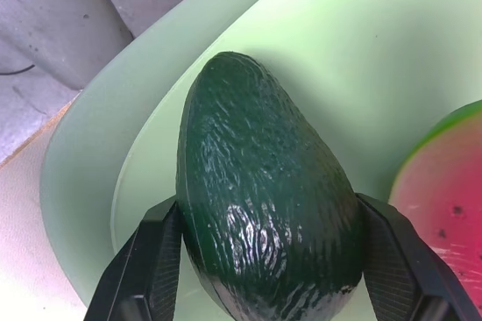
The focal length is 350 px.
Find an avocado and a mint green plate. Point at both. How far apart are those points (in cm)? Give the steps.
Avocado: pixel (266, 198), depth ≈ 10.6 cm
Mint green plate: pixel (375, 55), depth ≈ 15.3 cm
Gap across the image ≈ 8.1 cm
Depth gap = 15.3 − 10.6 = 4.7 cm
Straight-line distance = √(gap across the image² + depth gap²) = √(8.1² + 4.7²) = 9.4 cm
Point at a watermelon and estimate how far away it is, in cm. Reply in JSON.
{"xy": [459, 189], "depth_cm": 10.4}
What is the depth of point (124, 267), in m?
0.10
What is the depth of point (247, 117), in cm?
11.5
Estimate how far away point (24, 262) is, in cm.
13.7
